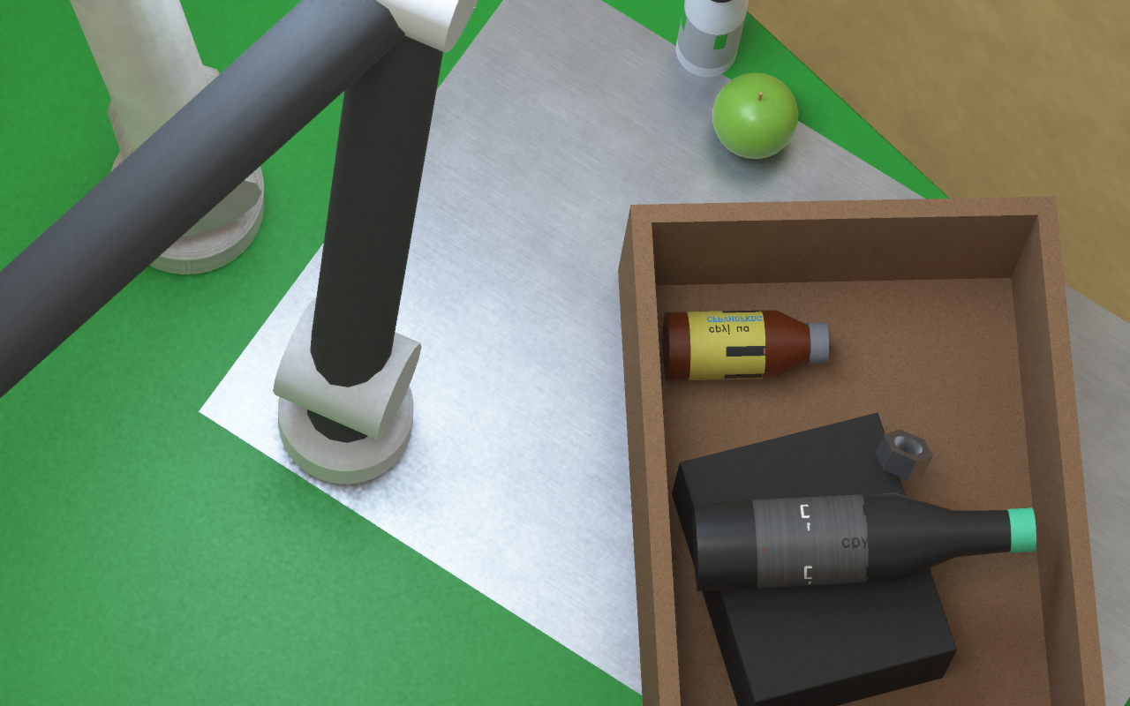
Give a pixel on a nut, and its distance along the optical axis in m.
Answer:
(904, 454), 2.883 m

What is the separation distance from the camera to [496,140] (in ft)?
10.03

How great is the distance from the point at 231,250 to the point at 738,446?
388 millimetres

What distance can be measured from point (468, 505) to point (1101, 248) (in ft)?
3.09

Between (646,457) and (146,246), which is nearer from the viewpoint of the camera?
(146,246)

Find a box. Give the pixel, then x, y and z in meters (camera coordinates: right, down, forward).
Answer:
(816, 621), at (0.172, 0.184, 2.863)

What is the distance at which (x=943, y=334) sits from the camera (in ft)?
9.90

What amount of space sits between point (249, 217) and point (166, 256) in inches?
2.58

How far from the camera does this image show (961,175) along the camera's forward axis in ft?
12.51

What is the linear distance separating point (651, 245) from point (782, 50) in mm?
265

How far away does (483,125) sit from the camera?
10.038 ft

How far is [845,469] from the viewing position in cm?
290.5

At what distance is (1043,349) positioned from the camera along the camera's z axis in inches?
114.94

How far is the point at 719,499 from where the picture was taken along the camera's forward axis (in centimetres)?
289.1

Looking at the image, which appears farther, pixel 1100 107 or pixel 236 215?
pixel 1100 107

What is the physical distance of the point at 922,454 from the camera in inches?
113.81

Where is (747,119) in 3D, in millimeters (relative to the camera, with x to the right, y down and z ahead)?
(132, -168, 3015)

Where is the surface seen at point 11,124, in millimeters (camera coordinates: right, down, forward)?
(-403, -166, 3037)

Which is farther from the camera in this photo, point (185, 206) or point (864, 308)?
point (864, 308)
